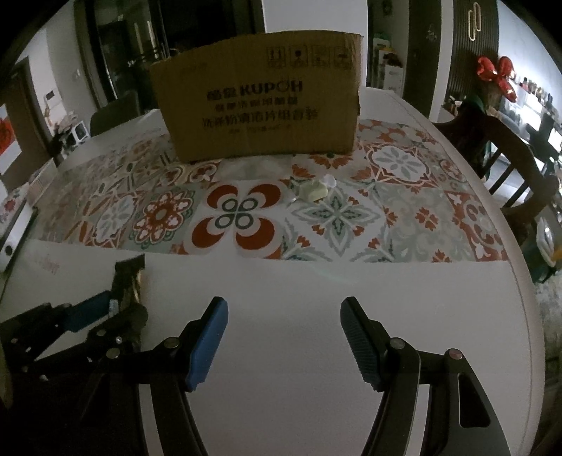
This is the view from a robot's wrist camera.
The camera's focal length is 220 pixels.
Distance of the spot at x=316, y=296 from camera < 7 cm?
No.

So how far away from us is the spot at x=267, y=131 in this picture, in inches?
8.7 in.

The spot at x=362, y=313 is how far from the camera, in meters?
0.094 m.

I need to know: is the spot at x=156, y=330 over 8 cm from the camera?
Yes.

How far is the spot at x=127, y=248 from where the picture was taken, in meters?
0.183 m.

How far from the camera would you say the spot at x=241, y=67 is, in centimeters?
15.7 cm.

